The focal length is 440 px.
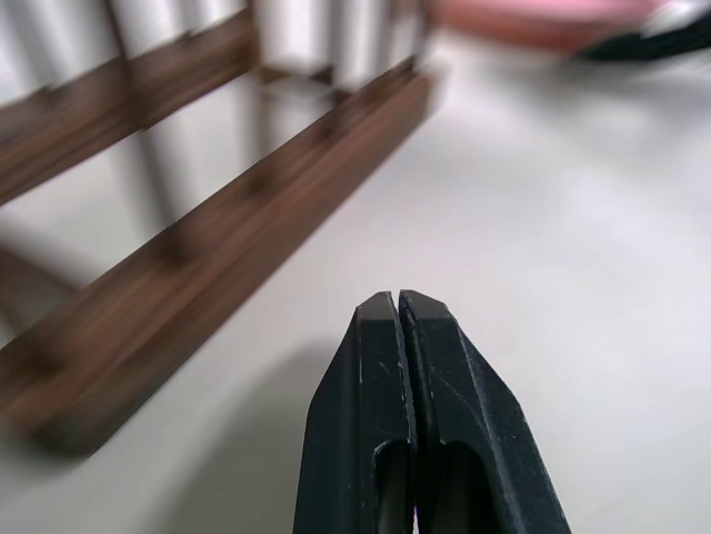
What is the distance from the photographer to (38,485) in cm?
9.0

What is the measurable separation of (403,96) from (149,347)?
0.149 metres

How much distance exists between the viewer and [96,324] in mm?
102

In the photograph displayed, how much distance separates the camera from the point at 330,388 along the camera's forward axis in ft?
0.223

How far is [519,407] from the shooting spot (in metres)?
0.064

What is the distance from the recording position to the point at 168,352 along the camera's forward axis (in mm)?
110

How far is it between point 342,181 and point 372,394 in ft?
0.376

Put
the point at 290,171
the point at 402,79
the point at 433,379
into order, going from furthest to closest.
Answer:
the point at 402,79 > the point at 290,171 > the point at 433,379

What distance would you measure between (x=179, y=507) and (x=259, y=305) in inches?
2.18

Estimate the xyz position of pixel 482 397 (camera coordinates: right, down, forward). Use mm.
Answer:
(18, 19, 63)

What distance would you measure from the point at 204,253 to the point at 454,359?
0.257ft

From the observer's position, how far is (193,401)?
0.345 feet

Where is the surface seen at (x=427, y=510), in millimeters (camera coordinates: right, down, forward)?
(10, 35, 64)

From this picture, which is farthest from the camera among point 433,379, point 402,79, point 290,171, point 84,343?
point 402,79

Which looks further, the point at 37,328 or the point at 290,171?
the point at 290,171

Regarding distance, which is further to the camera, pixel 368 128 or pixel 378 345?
pixel 368 128

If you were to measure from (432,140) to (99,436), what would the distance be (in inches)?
6.60

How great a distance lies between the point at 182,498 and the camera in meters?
0.090

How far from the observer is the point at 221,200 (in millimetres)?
133

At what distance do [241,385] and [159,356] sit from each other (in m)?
0.021

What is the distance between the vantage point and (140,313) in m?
0.106

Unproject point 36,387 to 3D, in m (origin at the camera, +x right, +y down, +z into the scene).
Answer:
(-0.069, 0.026, 0.093)

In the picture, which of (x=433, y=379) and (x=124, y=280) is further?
(x=124, y=280)
